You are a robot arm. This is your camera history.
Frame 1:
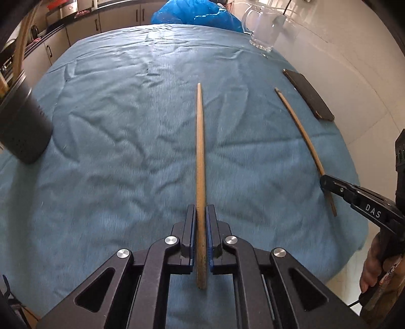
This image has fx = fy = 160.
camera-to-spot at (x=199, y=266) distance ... 106mm
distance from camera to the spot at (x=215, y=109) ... 185mm
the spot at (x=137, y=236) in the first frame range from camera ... 110mm
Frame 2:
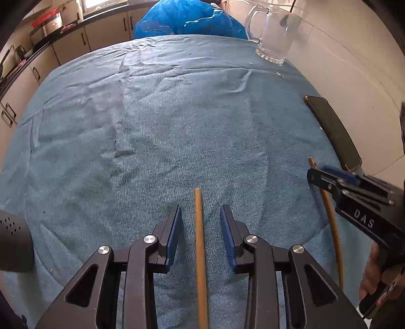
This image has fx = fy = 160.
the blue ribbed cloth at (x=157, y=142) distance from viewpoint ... 152mm
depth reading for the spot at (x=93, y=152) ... 139mm
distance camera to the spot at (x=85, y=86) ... 186mm
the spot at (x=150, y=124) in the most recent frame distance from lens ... 160mm
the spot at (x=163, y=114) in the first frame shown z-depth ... 167mm
